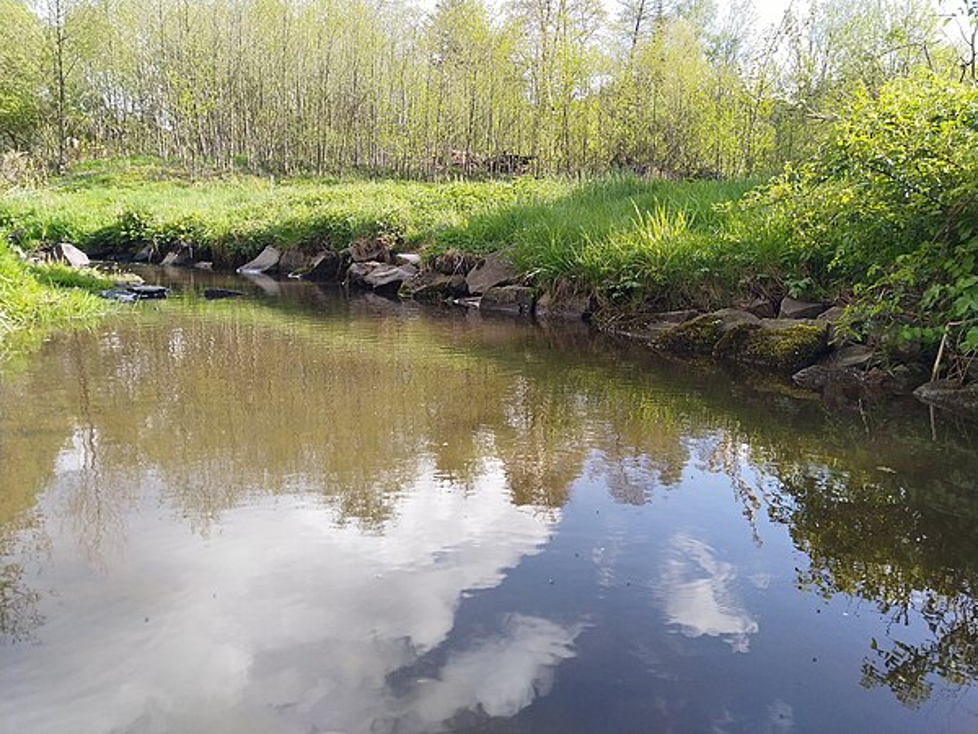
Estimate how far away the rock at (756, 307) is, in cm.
623.0
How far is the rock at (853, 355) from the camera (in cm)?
495.3
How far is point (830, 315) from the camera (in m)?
5.422
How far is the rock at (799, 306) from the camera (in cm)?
580.1
